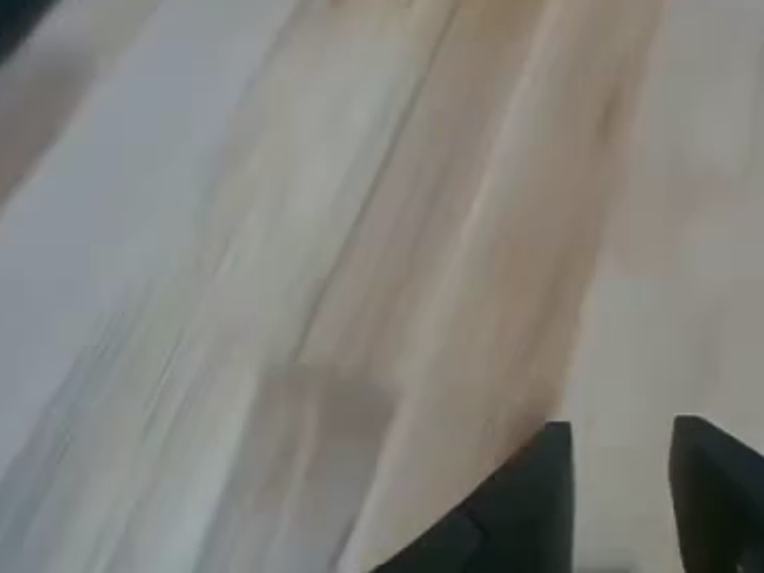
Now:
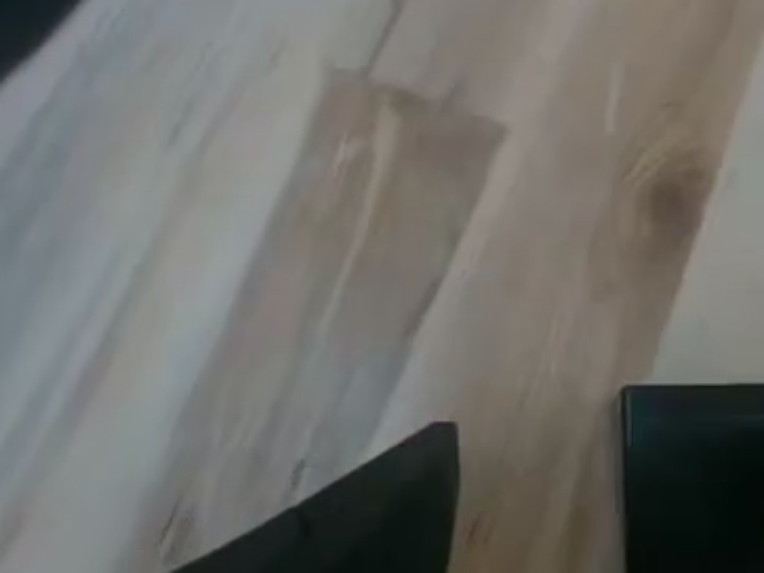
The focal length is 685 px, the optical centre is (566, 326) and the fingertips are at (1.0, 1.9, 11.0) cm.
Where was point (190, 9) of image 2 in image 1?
[161, 319]
